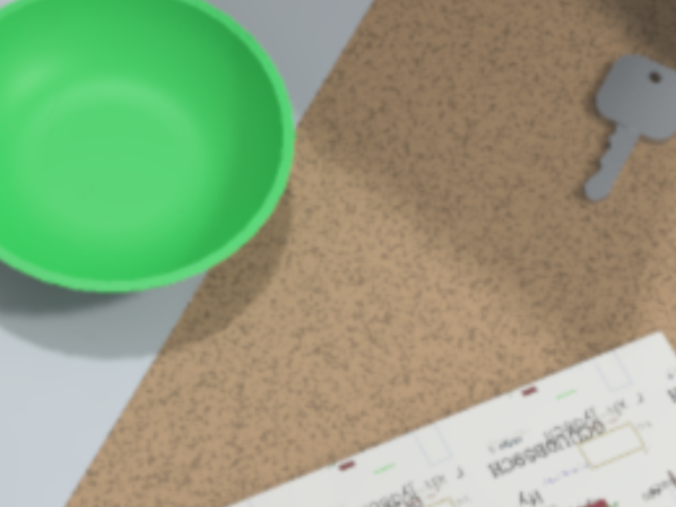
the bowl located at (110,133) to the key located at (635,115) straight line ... 15.1 cm
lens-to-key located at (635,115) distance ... 63.1 cm
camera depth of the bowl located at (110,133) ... 60.8 cm
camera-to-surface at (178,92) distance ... 61.6 cm
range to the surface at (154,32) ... 61.5 cm
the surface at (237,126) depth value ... 60.7 cm
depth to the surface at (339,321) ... 59.2 cm
